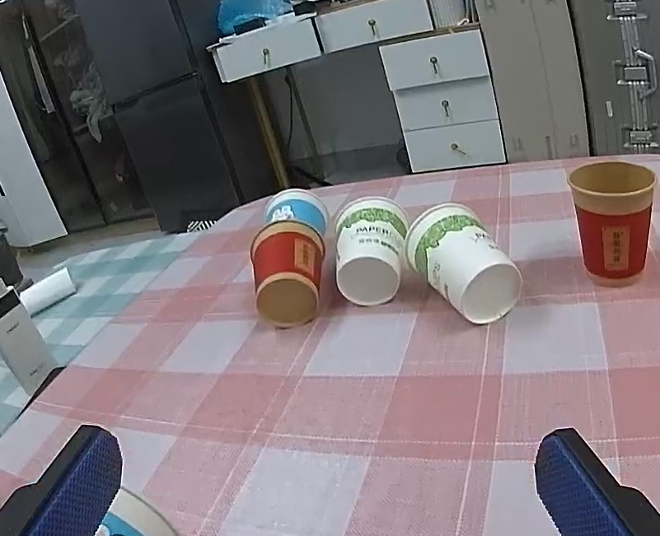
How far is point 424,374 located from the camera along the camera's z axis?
13.55 inches

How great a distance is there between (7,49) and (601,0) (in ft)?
9.170

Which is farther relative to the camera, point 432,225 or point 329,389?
point 432,225

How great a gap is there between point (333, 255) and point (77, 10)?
6.781 ft

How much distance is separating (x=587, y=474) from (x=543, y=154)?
5.630 feet

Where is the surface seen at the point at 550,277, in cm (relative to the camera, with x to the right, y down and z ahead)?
(18.6, 0.7, 39.9)

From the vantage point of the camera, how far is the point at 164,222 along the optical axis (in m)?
2.312

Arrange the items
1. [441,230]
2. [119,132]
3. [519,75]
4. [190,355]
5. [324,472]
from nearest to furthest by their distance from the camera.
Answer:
[324,472]
[441,230]
[190,355]
[519,75]
[119,132]

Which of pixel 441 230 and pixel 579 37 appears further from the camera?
pixel 579 37

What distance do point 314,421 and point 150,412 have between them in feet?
0.500

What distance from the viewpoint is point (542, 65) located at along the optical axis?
144.9cm

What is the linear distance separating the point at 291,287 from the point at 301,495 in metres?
0.190

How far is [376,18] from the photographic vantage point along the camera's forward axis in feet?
5.145

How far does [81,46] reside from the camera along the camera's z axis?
82.29 inches

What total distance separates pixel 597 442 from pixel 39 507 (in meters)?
0.271

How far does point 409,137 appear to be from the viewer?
1.766 metres

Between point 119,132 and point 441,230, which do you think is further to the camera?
point 119,132

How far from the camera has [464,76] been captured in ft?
5.149

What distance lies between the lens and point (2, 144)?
2490 mm

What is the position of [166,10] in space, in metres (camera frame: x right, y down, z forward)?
(-0.637, -1.023, 1.742)

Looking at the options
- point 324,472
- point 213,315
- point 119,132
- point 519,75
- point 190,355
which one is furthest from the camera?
point 119,132

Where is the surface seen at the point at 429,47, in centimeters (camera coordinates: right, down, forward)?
(33.1, -73.8, 155.6)

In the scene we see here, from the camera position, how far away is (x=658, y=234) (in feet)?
1.328
